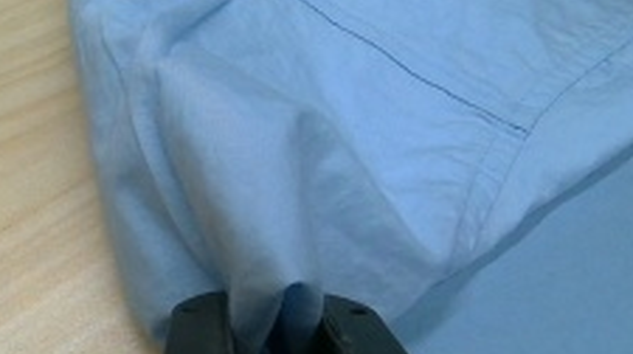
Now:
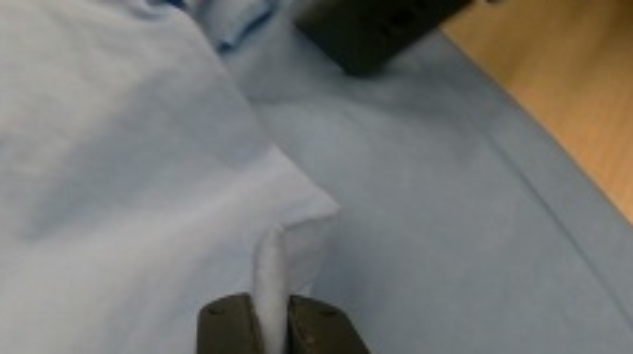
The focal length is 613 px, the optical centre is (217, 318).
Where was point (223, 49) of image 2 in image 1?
out of view
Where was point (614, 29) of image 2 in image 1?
out of view
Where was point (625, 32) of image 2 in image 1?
out of view
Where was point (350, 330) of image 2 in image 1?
on the gripper
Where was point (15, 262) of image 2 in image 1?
out of view
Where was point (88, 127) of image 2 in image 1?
out of view
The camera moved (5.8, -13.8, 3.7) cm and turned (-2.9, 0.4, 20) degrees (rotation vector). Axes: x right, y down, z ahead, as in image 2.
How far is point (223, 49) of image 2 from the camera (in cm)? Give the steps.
In image 1: out of view, so can't triangulate
Depth ≈ 18.0 cm
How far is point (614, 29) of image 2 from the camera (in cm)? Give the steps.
In image 1: out of view, so can't triangulate
Depth ≈ 17.0 cm
